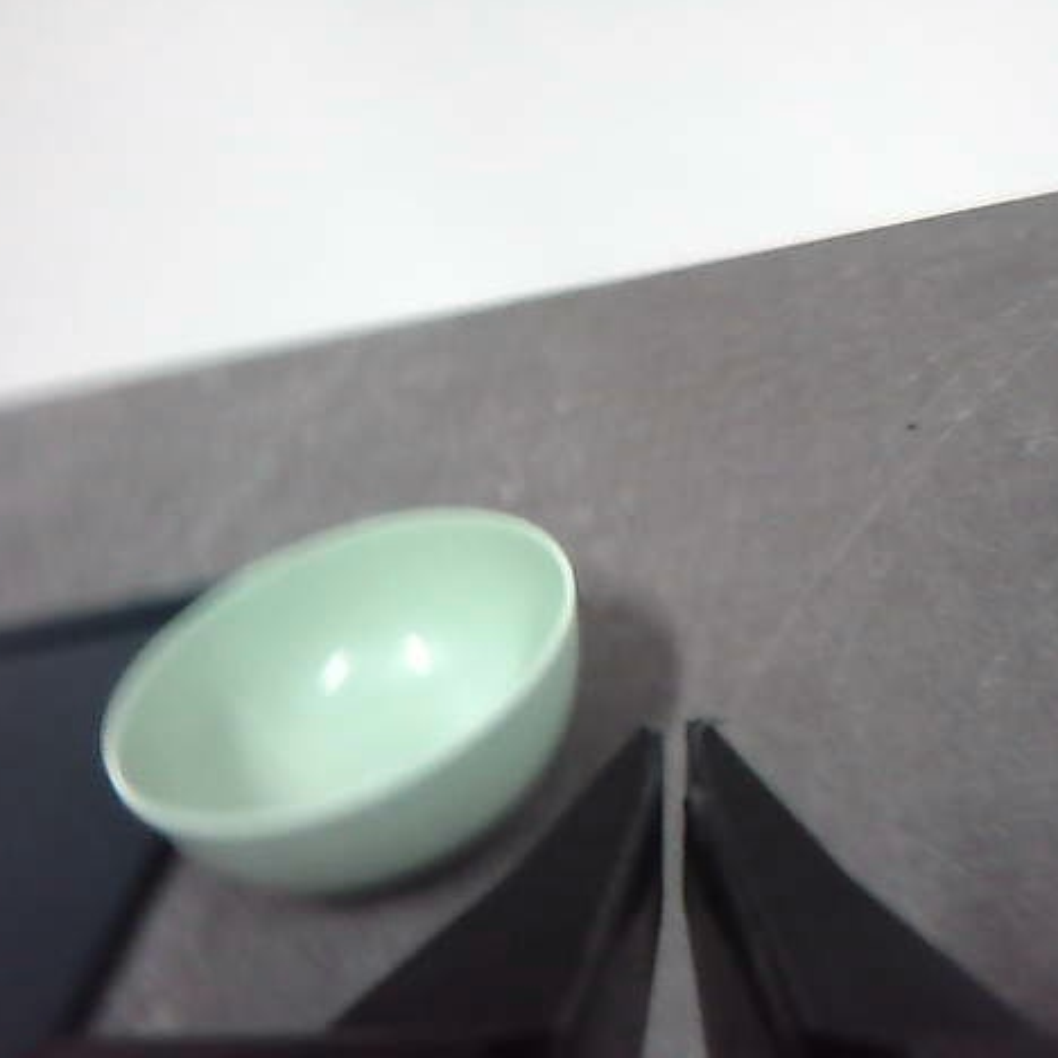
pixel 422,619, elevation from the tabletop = 2.0 cm
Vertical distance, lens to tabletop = 21.9 cm
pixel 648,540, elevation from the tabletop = 0.0 cm
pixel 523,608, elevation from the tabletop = 3.0 cm
